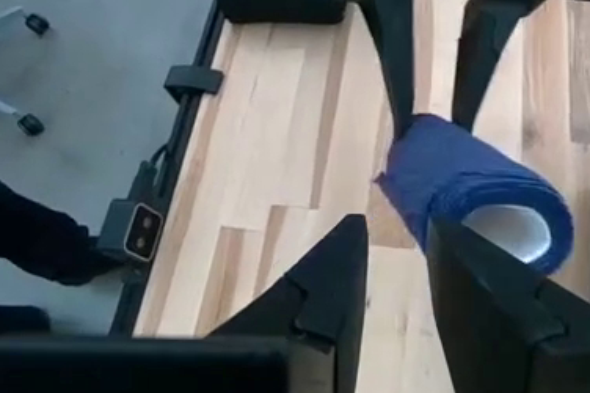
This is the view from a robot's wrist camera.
Ignoring left-right and up-down, how far ahead of the fingers along the approach axis is the dark blue roll @ 451,178, in metres? Roughly is fine.
Answer:
0.03
Range to the white hollow core @ 510,225, in metres? Roughly is fine.
Answer:
0.13
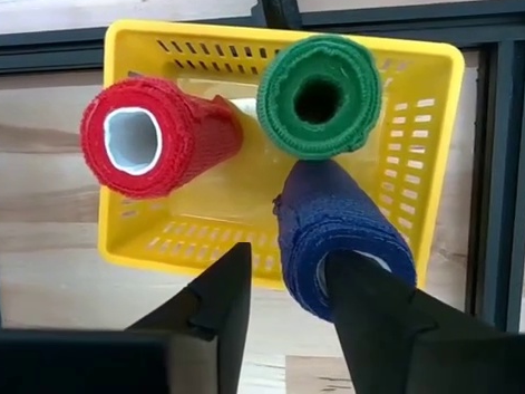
Ignoring left-right and up-down, how far ahead of the fingers along the approach axis is the green roll @ 327,126, in metres? Roughly is fine.
Answer:
0.02
Range to the dark blue roll @ 329,215, in metres? Roughly is fine.
Answer:
0.10
